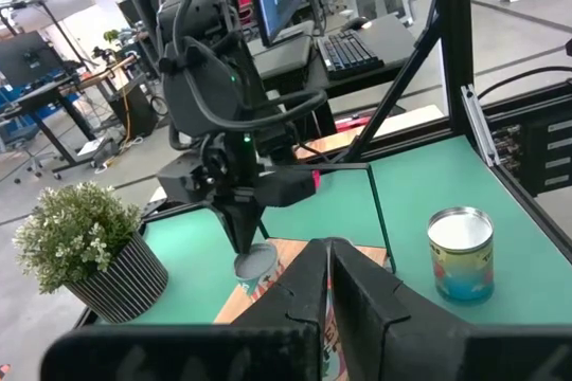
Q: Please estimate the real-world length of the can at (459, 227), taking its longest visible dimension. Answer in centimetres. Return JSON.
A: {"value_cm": 10.7}
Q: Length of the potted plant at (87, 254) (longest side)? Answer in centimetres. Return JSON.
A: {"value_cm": 23.2}
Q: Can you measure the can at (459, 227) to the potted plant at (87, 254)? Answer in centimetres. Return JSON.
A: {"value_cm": 48.8}
